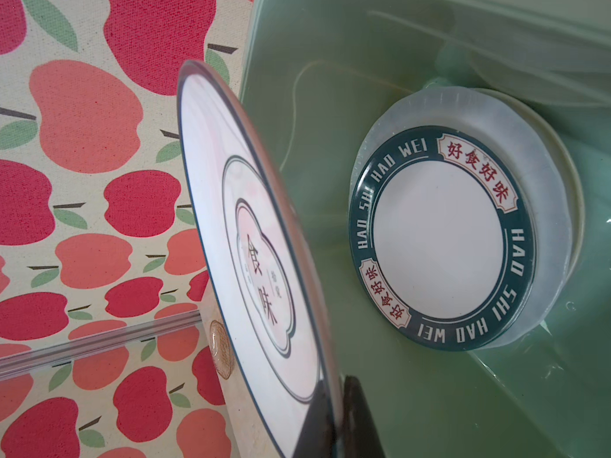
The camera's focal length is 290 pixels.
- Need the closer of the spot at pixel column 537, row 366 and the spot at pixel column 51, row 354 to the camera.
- The spot at pixel column 537, row 366
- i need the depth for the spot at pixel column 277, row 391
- 0.157 m
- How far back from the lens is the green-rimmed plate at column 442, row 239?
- 0.237 m
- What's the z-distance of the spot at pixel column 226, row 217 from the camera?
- 0.163 m
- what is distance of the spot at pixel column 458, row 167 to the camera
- 0.214 m
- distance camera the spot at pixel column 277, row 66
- 0.229 m
